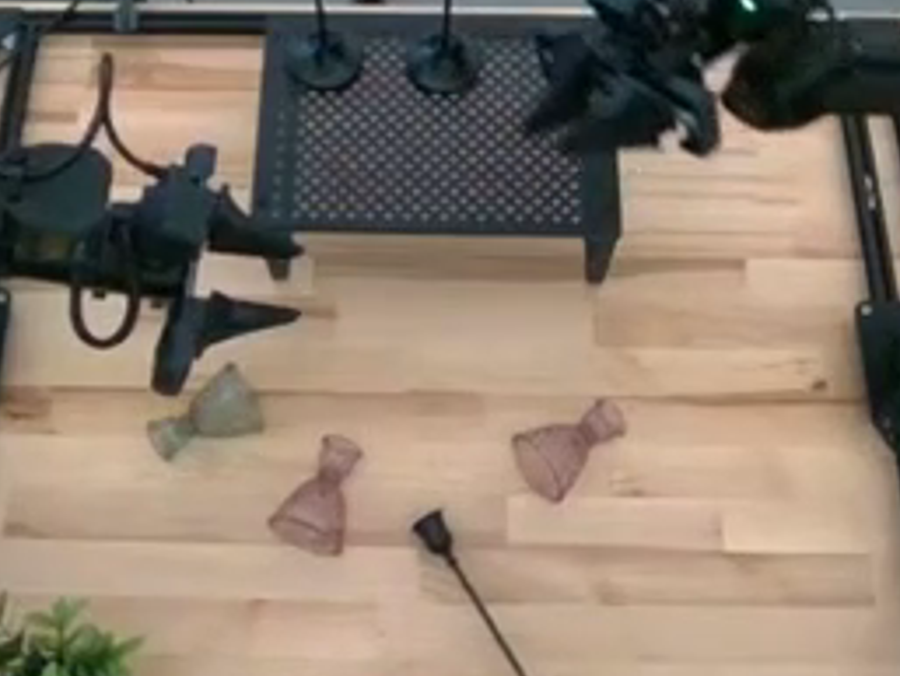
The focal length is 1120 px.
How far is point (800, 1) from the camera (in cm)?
79.4
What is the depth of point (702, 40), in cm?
85.2
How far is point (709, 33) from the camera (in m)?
0.855
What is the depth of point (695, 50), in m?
0.850
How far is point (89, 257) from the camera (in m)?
0.758
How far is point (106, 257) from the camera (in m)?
0.753
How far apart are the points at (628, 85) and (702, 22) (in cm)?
9.3
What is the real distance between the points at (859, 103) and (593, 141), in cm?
19.3
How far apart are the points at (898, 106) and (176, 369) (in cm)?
52.8
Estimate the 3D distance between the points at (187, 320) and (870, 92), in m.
0.502
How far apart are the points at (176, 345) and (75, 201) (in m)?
0.119
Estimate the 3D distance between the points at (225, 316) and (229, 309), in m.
0.007
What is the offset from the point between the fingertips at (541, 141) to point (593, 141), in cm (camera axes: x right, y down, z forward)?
3.7, 0.1, -1.3
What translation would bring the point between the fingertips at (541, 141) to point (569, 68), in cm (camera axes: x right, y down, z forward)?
2.5, -5.8, 2.7
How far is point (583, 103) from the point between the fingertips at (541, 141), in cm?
6.9
